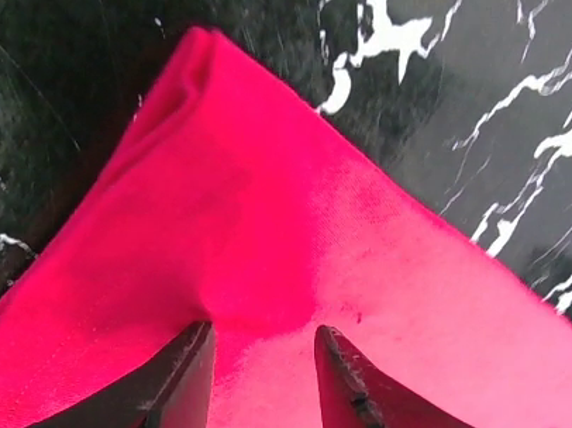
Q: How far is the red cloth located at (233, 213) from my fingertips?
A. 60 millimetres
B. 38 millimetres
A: B.
